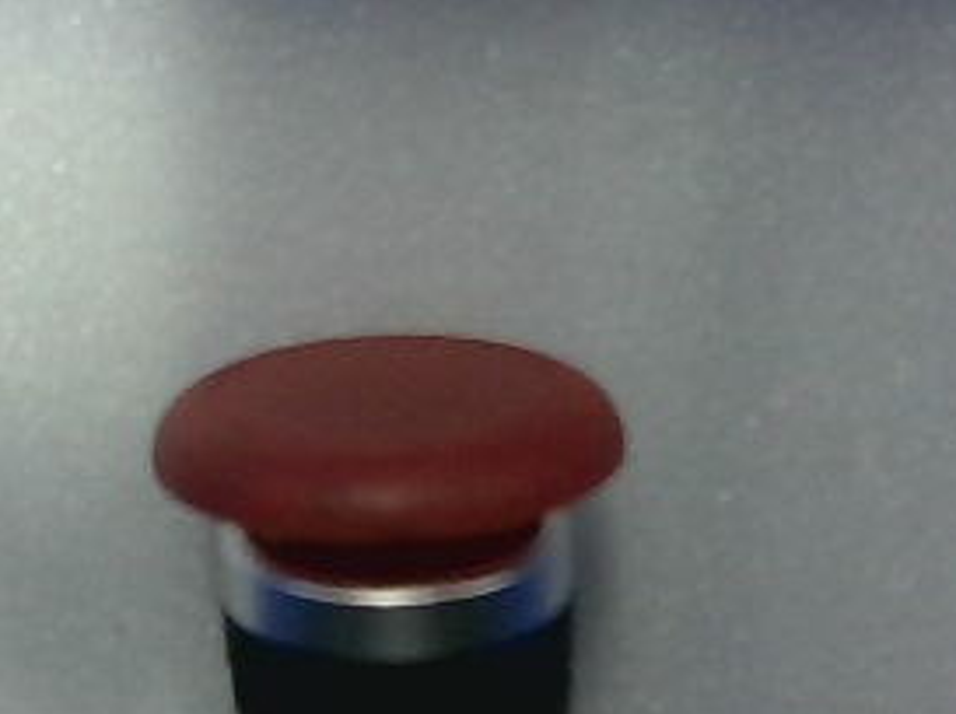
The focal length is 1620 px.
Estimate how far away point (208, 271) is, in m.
0.154
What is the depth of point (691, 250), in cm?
15.3
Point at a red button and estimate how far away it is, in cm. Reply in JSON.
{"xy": [365, 456], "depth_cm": 12.1}
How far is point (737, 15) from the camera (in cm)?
15.0
